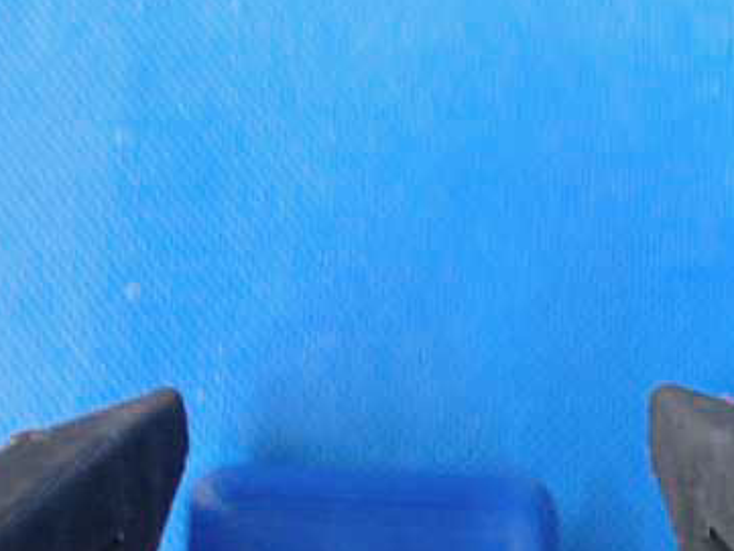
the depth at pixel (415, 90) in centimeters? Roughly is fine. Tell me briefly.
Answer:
Roughly 19 centimeters.
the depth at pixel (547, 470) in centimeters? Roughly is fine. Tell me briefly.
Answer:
Roughly 18 centimeters.
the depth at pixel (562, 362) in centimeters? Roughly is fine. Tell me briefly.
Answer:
Roughly 18 centimeters.
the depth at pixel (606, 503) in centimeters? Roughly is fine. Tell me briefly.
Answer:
Roughly 18 centimeters.
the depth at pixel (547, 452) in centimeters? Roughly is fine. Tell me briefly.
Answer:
Roughly 18 centimeters.
